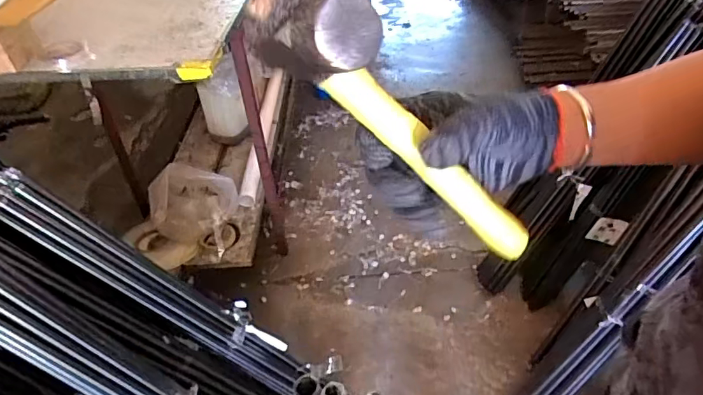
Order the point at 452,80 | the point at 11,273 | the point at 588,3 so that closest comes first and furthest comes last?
1. the point at 11,273
2. the point at 588,3
3. the point at 452,80

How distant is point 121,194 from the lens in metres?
1.654

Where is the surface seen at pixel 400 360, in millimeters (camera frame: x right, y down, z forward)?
(140, 446, 1367)

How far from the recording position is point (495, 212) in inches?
13.21

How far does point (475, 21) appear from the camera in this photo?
2712mm

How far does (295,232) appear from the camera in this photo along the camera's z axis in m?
1.726

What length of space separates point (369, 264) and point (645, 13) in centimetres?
106.1

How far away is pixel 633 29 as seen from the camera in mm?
1126

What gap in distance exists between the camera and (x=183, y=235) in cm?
130.2

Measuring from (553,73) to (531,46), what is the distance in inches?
10.65

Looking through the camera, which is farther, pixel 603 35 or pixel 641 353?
pixel 603 35

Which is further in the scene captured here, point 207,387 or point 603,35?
point 603,35

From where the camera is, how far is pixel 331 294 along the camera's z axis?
154.5cm

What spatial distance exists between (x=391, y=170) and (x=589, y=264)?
1176mm

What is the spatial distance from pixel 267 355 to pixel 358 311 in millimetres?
452

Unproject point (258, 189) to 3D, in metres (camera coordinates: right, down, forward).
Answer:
(-0.273, -0.026, 1.479)

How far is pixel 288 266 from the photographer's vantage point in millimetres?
1630

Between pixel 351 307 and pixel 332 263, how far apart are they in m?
0.191

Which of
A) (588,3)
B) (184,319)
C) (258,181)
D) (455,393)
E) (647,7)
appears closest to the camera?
(184,319)

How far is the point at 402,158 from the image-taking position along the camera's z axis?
306 millimetres

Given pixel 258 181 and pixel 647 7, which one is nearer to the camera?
pixel 647 7

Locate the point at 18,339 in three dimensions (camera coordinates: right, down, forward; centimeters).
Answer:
(-47.4, 20.1, 75.0)

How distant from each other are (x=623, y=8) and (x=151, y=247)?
1752mm
